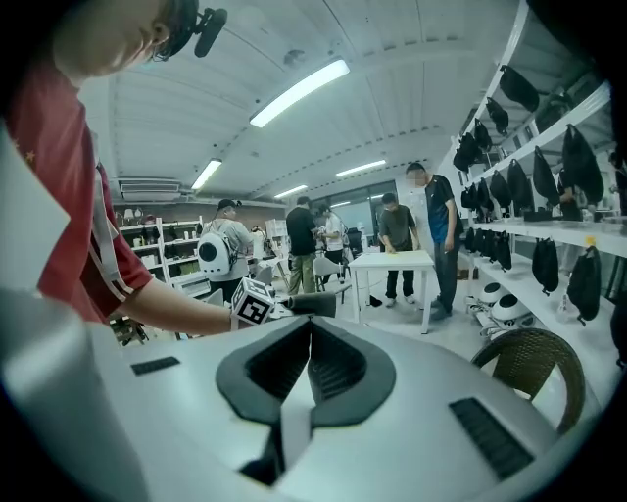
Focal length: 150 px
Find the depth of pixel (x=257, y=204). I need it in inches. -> Approx. 186.7 inches
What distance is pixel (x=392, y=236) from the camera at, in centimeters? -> Approx. 186.6 centimeters
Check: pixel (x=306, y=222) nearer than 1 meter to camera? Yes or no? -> No
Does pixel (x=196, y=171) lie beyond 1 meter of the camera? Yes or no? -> Yes
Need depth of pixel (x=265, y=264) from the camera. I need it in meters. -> Approx. 2.916 meters
